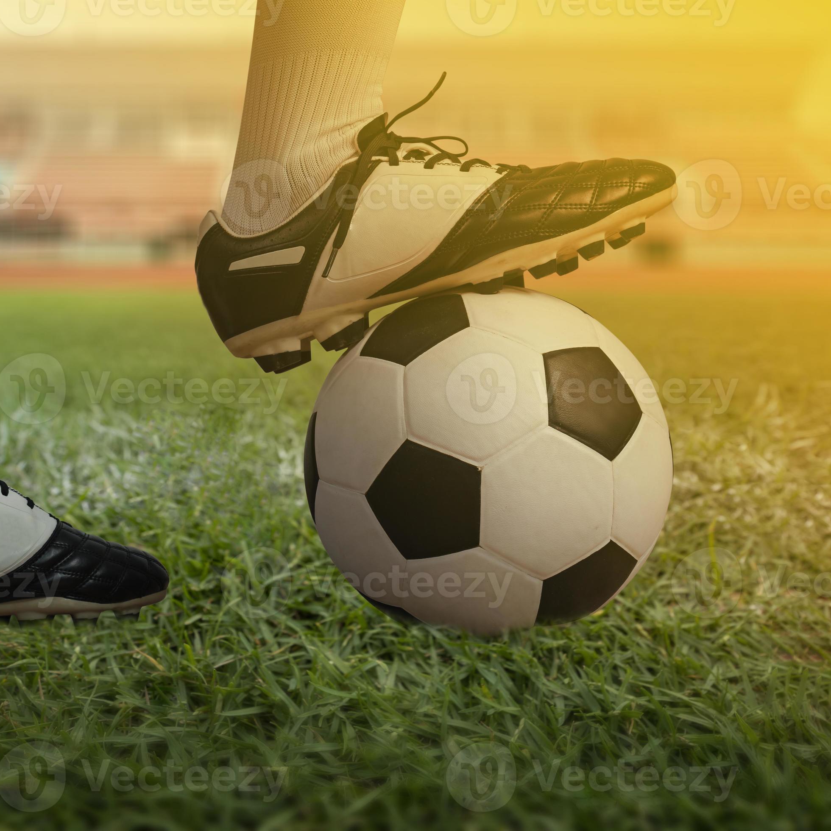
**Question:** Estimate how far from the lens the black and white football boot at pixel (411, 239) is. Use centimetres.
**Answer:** approx. 55.2 centimetres

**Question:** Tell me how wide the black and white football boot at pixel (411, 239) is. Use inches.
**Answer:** approx. 4.5 inches

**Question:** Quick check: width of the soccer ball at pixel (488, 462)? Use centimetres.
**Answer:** approx. 20.6 centimetres

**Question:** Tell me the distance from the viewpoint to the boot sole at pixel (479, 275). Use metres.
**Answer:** approx. 0.556 metres

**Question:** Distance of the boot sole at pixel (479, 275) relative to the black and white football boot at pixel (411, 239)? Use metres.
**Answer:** approx. 0.048 metres

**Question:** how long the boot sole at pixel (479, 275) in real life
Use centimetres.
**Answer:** approx. 29.4 centimetres

